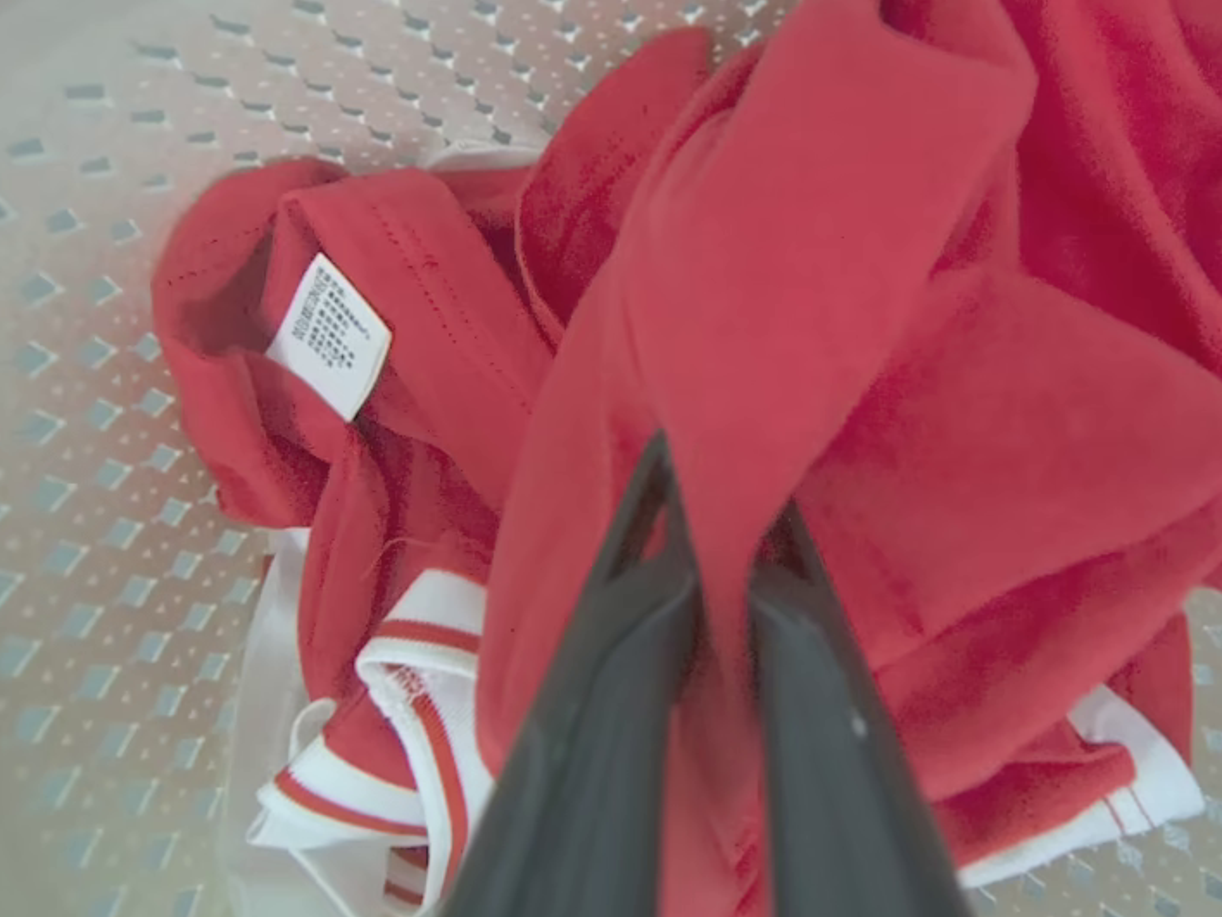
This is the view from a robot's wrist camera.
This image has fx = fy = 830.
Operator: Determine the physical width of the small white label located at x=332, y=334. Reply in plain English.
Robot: Side to side, the width of the small white label located at x=332, y=334 is about 1.0 in.
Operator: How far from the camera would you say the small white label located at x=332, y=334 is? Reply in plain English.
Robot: The distance from the camera to the small white label located at x=332, y=334 is 7.4 in.
